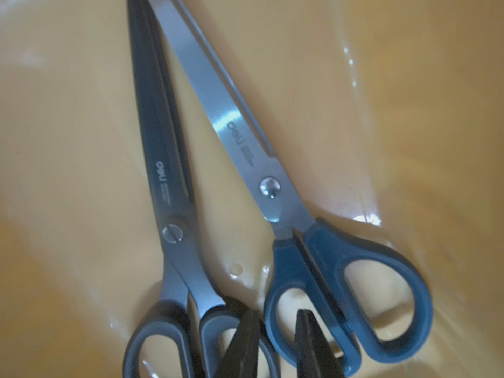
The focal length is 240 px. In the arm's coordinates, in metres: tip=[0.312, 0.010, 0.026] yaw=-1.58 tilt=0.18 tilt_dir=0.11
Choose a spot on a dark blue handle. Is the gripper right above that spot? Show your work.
Dark blue handle: at (337, 249)
Going straight down, the gripper lands at: (282, 306)
Offset right in the picture ≈ 0.022 m
Offset up in the picture ≈ 0.025 m
Picture right, in the arm's axes = (cos(yaw), sin(yaw)) = (cos(-1.58), sin(-1.58)) = (-0.009, -1.000)
Picture up, in the arm's axes = (-sin(yaw), cos(yaw)) = (1.000, -0.009)
Move = offset right × picture right + offset up × picture up = 0.022 × (-0.009, -1.000) + 0.025 × (1.000, -0.009) = (0.025, -0.022) m
Goal = tip + move = (0.312, 0.010) + (0.025, -0.022) = (0.337, -0.012) m
Distance to move = √(0.025² + (-0.022)²) = 0.033 m
Lined up (within 0.02 m)? 0.033 ≥ 0.02, so no
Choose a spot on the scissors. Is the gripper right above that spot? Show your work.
Scissors: at (314, 250)
Going straight down, the gripper lands at: (282, 306)
Offset right in the picture ≈ 0.012 m
Offset up in the picture ≈ 0.024 m
Picture right, in the arm's axes = (cos(yaw), sin(yaw)) = (cos(-1.58), sin(-1.58)) = (-0.009, -1.000)
Picture up, in the arm's axes = (-sin(yaw), cos(yaw)) = (1.000, -0.009)
Move = offset right × picture right + offset up × picture up = 0.012 × (-0.009, -1.000) + 0.024 × (1.000, -0.009) = (0.024, -0.012) m
Goal = tip + move = (0.312, 0.010) + (0.024, -0.012) = (0.336, -0.002) m
Distance to move = √(0.024² + (-0.012)²) = 0.027 m
Lined up (within 0.02 m)? 0.027 ≥ 0.02, so no
